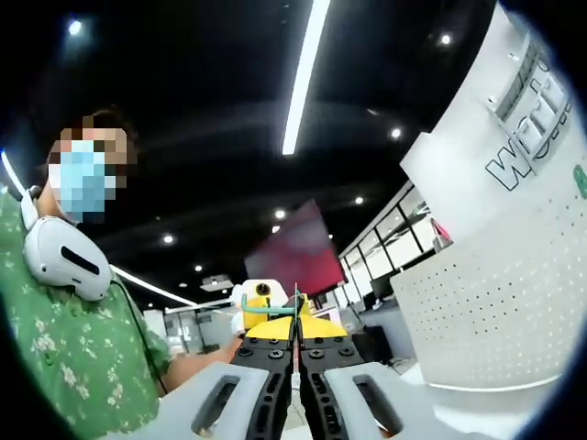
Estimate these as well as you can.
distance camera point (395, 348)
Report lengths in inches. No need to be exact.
74 in
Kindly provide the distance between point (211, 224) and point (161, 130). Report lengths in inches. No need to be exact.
74 in
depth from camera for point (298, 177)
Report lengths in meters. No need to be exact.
2.86 m
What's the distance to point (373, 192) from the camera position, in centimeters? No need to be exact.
373 cm
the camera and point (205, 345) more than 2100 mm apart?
Yes
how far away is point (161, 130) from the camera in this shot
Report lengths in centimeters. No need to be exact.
154 cm
